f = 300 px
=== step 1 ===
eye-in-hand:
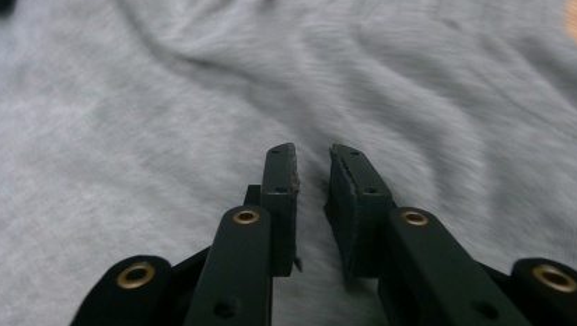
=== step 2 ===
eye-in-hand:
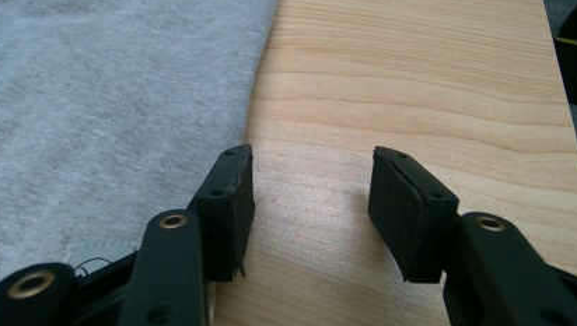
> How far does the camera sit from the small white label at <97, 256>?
Around 90 mm
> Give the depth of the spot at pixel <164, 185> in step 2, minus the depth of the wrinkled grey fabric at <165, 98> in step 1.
-46 mm
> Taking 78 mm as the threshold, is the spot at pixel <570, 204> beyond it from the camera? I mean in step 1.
Yes
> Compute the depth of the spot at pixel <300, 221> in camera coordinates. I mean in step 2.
Around 110 mm
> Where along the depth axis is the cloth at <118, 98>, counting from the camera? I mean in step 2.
Around 127 mm
